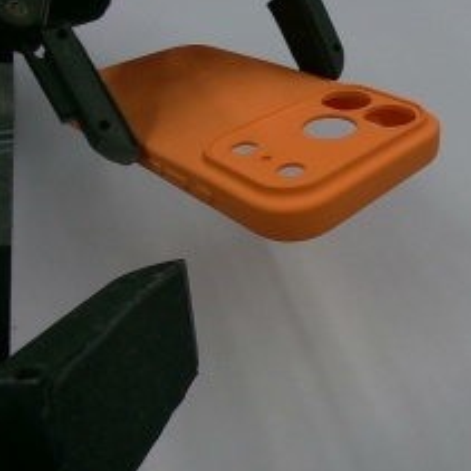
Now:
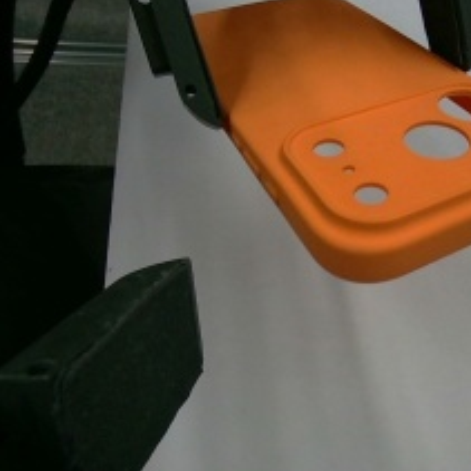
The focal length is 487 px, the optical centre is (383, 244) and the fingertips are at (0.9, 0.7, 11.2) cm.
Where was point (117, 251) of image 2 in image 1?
[19, 307]
